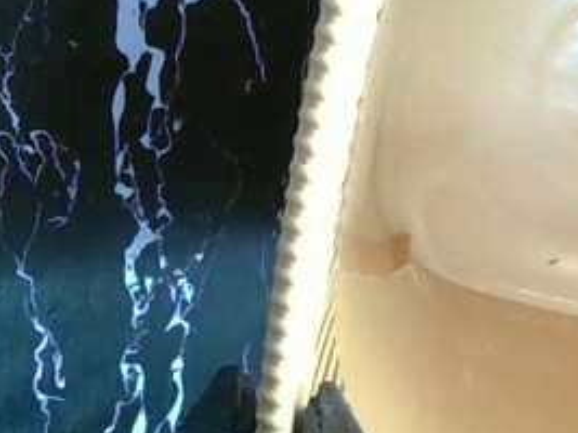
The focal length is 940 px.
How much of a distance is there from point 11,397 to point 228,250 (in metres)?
0.098

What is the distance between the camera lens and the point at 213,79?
0.311m

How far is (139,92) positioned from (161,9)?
0.025m

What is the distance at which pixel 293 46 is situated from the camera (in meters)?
0.338

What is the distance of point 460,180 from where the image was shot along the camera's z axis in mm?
310

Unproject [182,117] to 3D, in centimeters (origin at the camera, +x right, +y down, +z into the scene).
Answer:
(-3.4, -3.1, 30.4)

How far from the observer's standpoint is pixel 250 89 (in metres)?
0.327

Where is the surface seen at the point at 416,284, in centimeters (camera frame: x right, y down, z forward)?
(4.2, 2.3, 30.7)

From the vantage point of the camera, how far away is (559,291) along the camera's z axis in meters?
0.316

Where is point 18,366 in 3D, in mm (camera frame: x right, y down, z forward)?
(-81, 45, 277)

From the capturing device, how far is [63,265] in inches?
11.03

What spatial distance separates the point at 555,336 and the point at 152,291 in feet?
0.443

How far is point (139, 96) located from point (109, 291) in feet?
0.205

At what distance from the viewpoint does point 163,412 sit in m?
0.339

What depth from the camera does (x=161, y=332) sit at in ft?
1.067

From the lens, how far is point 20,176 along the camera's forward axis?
25.9cm
